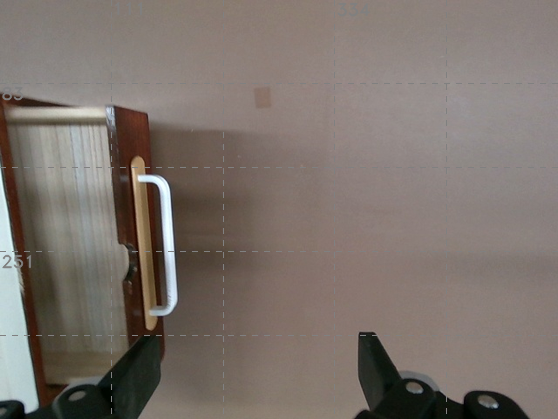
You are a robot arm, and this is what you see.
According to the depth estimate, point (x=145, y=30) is 491mm from the camera.
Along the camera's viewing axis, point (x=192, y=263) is 562mm out.
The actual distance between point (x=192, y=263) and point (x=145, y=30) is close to 361mm.
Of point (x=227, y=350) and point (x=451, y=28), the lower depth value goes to point (x=451, y=28).
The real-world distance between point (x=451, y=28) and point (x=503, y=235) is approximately 317mm.
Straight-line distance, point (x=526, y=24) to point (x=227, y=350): 673mm.
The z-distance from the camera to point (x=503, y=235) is 525mm.
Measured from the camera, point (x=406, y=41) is 476mm away.
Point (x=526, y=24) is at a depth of 464mm.
